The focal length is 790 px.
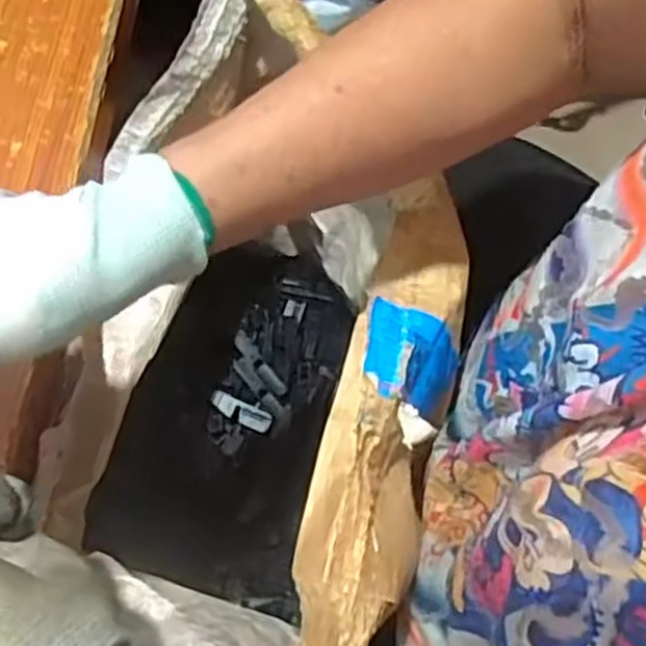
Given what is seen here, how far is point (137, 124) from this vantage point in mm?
478

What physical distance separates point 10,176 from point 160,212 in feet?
0.680

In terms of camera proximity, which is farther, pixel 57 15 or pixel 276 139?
pixel 57 15

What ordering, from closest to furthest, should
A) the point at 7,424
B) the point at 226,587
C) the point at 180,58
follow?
the point at 7,424, the point at 180,58, the point at 226,587

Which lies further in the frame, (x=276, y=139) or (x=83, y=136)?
(x=83, y=136)

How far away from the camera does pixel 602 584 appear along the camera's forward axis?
0.840 feet

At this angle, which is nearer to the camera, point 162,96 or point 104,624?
point 104,624

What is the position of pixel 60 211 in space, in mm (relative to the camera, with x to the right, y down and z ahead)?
(-98, -42, 292)

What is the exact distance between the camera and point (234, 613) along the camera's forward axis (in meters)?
0.564

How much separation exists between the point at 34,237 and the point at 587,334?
20.3cm

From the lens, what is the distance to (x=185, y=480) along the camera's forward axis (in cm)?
63.9

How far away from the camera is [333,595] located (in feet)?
1.086

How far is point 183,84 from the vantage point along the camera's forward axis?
18.43 inches

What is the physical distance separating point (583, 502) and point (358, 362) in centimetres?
13.2

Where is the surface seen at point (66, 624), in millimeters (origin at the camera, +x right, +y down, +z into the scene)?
(-94, 110, 292)

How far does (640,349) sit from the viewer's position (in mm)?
265

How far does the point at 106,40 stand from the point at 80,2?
0.035 meters

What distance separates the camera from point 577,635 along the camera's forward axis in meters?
0.254

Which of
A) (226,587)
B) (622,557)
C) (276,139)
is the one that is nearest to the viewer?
(622,557)

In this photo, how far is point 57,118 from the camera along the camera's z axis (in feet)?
1.531

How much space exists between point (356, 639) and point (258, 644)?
0.216 meters

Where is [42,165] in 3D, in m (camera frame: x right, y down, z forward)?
(-0.165, -0.092, 0.457)

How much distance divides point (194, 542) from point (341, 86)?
419 millimetres
